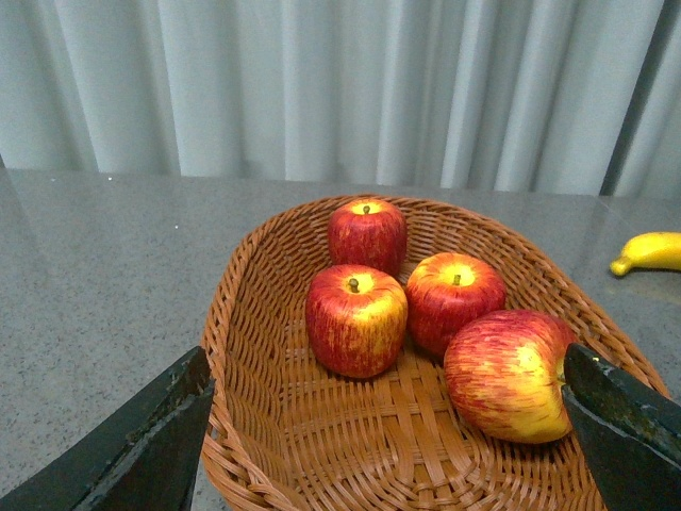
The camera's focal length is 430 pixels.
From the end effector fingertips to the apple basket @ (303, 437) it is 16.8 cm.
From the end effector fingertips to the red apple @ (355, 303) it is 16.1 cm.
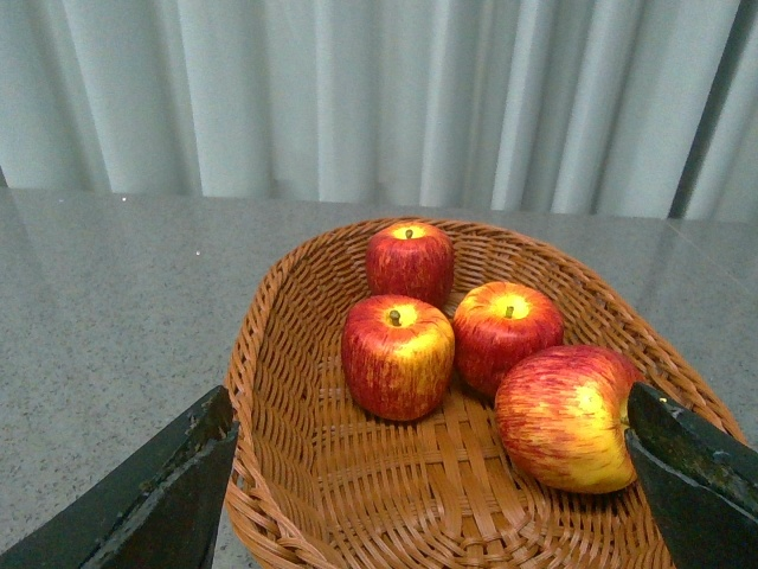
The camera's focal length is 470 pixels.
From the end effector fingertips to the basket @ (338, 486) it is 16.9 cm.
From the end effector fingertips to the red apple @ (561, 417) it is 14.0 cm.
